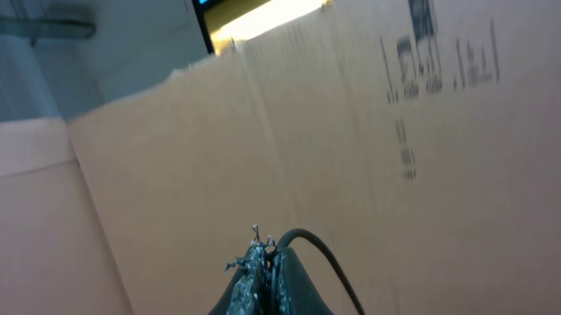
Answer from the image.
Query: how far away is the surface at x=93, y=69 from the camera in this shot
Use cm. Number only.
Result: 312.5
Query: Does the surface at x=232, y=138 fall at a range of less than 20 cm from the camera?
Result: no
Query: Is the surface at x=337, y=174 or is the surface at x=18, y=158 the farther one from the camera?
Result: surface at x=18, y=158
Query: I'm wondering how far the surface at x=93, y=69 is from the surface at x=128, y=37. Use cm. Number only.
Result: 74.7
